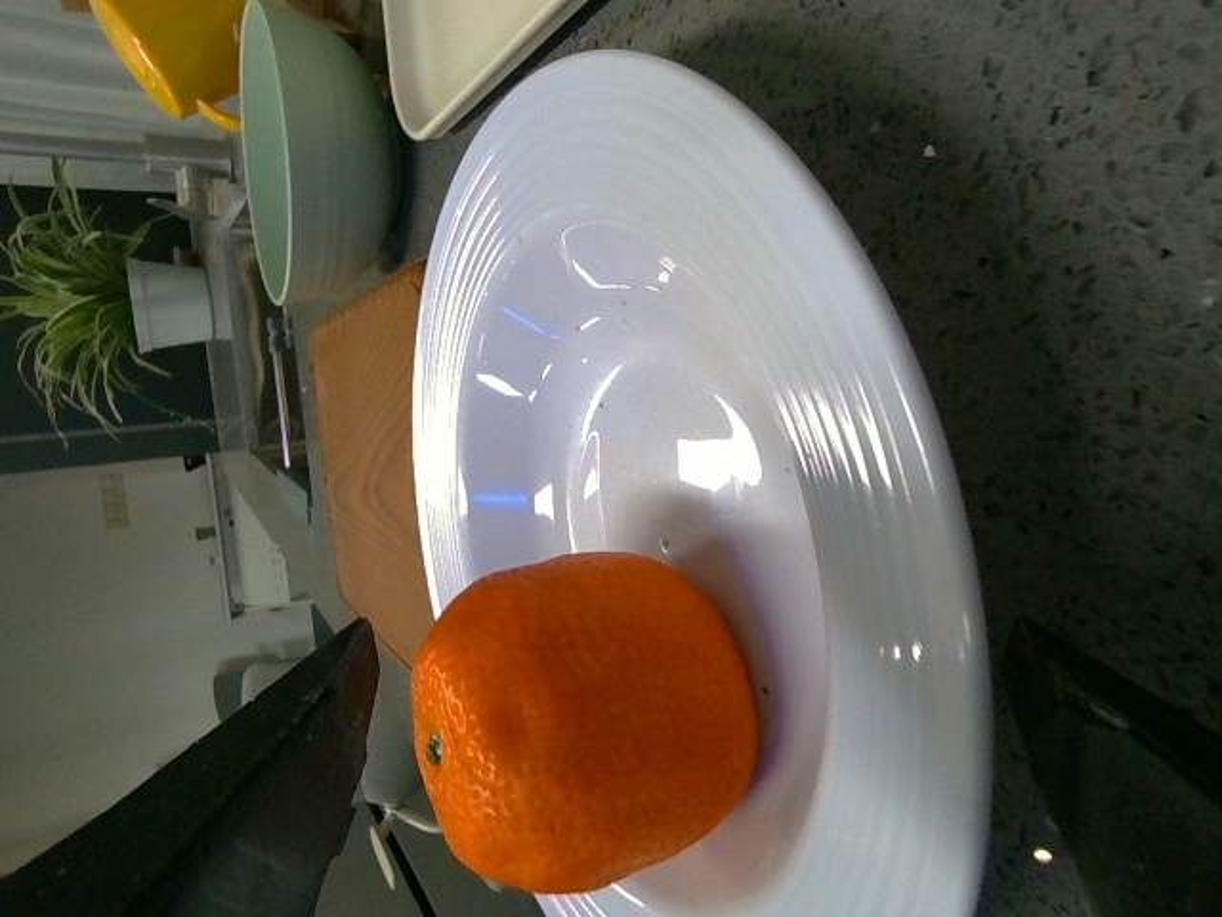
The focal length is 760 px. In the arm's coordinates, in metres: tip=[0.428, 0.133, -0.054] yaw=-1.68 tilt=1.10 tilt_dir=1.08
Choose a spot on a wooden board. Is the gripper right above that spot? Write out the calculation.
Wooden board: pixel (363, 348)
Spot straight below the gripper: (826, 604)
Offset right in the image ≈ -0.353 m
Offset up in the image ≈ 0.027 m
Image right, in the arm's axes = (cos(yaw), sin(yaw)) = (cos(-1.68), sin(-1.68)) = (-0.109, -0.994)
Image up, in the arm's axes = (-sin(yaw), cos(yaw)) = (0.994, -0.109)
Move = offset right × image right + offset up × image up = -0.353 × (-0.109, -0.994) + 0.027 × (0.994, -0.109) = (0.065, 0.348) m
Goal = tip + move = (0.428, 0.133) + (0.065, 0.348) = (0.493, 0.481) m
Distance to move = √(0.065² + 0.348²) = 0.354 m
Lined up (within 0.02 m)? 0.354 ≥ 0.02, so no
